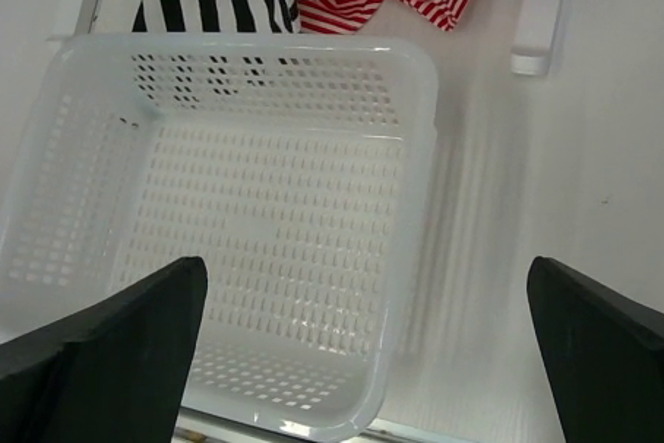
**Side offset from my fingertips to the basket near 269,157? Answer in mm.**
Around 88 millimetres to the left.

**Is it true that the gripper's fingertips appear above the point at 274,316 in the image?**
Yes.

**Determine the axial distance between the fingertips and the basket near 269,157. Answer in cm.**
Approximately 27.6 centimetres.

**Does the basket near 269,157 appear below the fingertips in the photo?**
No.

